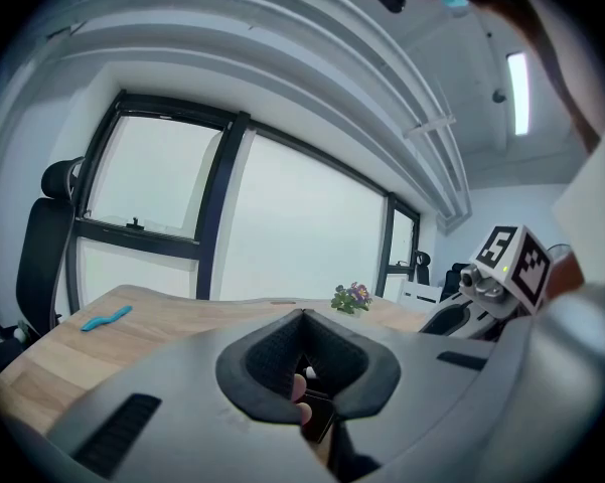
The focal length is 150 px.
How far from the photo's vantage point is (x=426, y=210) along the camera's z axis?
177.0 cm

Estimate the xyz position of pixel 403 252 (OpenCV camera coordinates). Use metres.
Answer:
(1.364, 0.149, 1.849)

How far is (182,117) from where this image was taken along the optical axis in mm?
596

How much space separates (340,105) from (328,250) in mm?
1088

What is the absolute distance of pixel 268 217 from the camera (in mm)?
971

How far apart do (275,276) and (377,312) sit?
2.189ft

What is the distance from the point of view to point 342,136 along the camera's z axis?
868mm

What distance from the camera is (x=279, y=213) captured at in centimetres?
100.6

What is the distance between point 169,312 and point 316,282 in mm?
991

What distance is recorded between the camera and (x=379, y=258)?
1566mm

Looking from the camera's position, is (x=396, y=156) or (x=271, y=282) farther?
(x=396, y=156)

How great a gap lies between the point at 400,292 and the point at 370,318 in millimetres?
832

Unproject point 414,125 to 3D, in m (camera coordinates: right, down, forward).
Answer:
(0.814, -0.833, 0.782)

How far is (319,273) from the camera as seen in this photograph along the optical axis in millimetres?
1197

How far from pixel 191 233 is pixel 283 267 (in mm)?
617

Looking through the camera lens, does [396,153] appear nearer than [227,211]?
No

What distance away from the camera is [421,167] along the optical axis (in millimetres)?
1251

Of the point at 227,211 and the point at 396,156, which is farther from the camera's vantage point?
the point at 396,156

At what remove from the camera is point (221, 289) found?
0.856 meters

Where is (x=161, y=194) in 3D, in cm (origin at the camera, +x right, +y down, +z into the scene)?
(-79.5, -26.1, 64.6)

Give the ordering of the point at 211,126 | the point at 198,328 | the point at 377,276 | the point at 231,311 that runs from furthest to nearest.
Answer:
the point at 377,276 → the point at 211,126 → the point at 231,311 → the point at 198,328

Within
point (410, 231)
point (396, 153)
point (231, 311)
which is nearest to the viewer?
point (231, 311)

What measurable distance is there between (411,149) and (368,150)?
515mm
